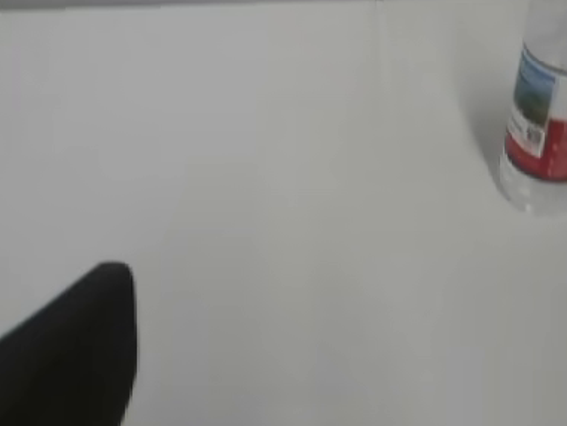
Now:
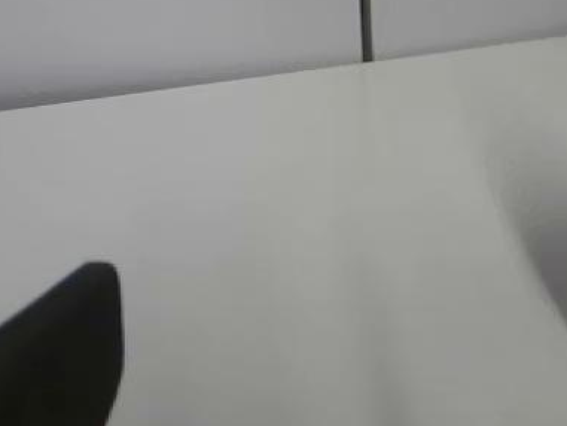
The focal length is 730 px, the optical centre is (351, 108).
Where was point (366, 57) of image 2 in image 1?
out of view
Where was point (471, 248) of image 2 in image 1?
[433, 120]
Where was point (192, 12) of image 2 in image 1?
out of view
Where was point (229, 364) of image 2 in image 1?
[273, 168]
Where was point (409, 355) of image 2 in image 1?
[385, 172]
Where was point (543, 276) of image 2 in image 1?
[477, 139]
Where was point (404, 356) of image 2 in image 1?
[381, 173]
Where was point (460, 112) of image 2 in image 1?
[441, 38]
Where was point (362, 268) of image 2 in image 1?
[360, 126]
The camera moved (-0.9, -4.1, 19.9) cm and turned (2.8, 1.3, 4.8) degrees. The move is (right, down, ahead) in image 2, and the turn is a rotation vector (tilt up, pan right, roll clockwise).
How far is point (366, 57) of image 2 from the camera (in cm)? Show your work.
Same point in image 1: out of view, so can't triangulate
Estimated depth: about 56.8 cm
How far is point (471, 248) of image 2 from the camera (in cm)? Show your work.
Same point in image 1: (433, 120)
Lens distortion: small
Without the rotation = (433, 120) rotated by (-2.8, -1.3, -4.8) degrees = (419, 149)
Disparity in y = 149 - 248 = -99 px
Pixels from centre = 149 - 108 = 41 px
Depth = (focal length * move down - pixels from centre * move ahead) / disparity = (730 * (-4.1) - 41 * 19.9) / (-99) = (-2993 - 815.9) / (-99) = -3808.9 / (-99) = 38.5 cm
